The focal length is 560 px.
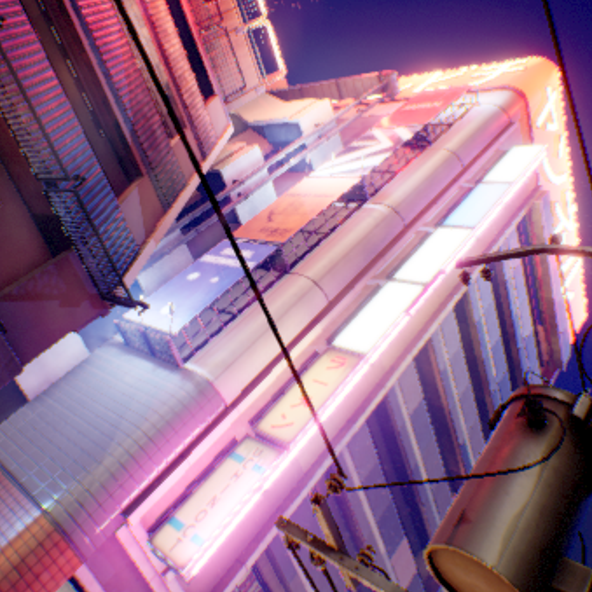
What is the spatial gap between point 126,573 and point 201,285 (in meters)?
7.36

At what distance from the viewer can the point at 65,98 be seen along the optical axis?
402 inches

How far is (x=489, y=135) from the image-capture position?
23.2 meters

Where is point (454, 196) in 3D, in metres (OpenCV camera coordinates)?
(6.04, -3.94, 21.67)

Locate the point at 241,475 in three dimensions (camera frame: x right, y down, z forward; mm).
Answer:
(-1315, 4115, 13474)

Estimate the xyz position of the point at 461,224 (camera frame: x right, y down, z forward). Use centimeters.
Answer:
(577, -263, 1996)

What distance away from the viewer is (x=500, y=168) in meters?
22.7

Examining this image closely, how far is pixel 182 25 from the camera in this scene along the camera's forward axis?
18215 mm

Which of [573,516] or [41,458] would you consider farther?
[41,458]

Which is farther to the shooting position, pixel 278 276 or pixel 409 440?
pixel 409 440

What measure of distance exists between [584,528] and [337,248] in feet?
199

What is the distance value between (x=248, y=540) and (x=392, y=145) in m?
14.3

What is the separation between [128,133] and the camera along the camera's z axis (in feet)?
40.9

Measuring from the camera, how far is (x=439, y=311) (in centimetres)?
2149

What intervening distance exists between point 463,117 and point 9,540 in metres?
21.9

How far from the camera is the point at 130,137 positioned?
41.1 ft

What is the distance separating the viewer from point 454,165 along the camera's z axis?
21451mm

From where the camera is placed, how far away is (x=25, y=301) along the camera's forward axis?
9438 mm

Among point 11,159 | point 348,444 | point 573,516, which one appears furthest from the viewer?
point 348,444

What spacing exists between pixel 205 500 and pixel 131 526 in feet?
5.50

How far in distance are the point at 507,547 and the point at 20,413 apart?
14589 mm

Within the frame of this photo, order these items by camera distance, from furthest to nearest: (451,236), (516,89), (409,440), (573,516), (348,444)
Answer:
1. (516,89)
2. (409,440)
3. (451,236)
4. (348,444)
5. (573,516)

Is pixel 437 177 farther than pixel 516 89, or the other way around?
pixel 516 89
